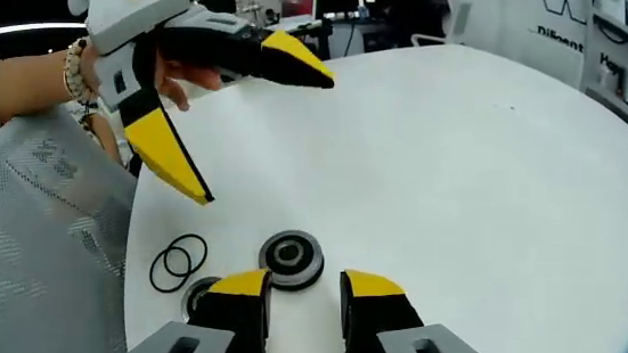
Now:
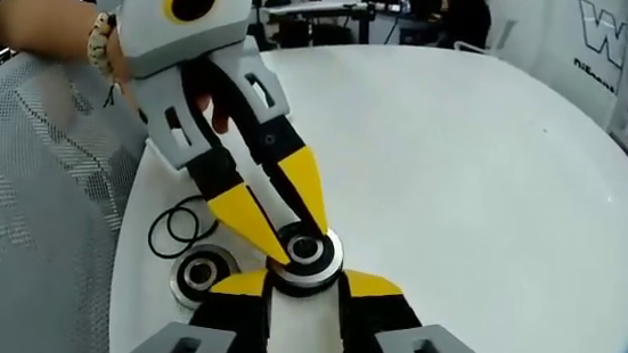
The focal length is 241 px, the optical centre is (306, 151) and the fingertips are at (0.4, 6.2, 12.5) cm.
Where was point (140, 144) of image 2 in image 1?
[128, 193]
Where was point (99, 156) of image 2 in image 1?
[92, 210]
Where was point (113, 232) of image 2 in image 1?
[118, 279]
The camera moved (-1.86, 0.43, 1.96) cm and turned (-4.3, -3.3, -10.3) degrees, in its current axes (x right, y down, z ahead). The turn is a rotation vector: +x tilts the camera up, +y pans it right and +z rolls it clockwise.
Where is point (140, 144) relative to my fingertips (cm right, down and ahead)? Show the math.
Match in image 1: (128, 193)
Lens distortion: too large to triangulate
Depth: about 24.5 cm
Right of the camera: about -20.3 cm
Down from the camera: about -0.9 cm
From the fingertips = (right, down, depth) - fingertips = (-20.3, -0.9, 24.5) - (0.4, 6.2, 12.5) = (-20.7, -7.1, 12.0) cm
Between the fingers? no
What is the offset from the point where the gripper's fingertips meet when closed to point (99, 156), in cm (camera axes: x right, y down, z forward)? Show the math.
Match in image 1: (92, 210)
Lens distortion: too large to triangulate
Depth: about 18.2 cm
Right of the camera: about -21.4 cm
Down from the camera: about 0.5 cm
From the fingertips = (right, down, depth) - fingertips = (-21.4, 0.5, 18.2) - (0.4, 6.2, 12.5) = (-21.8, -5.7, 5.7) cm
Between the fingers? no
